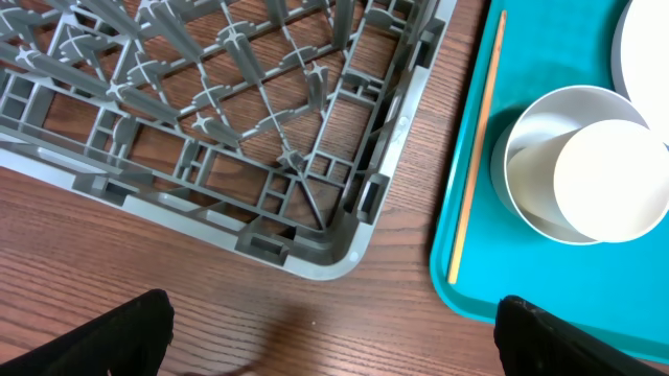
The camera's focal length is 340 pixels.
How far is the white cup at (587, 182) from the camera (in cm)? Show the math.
Real span ~ 6.9 cm
Edge pixels: (587, 126), (587, 236)
Span in pixels = 236 - 126 = 110 px
Distance = focal length * real span / span in pixels = 340 * 6.9 / 110 = 21.3 cm
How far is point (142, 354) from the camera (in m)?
0.082
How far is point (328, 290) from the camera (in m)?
0.295
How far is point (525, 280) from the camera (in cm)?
30.2
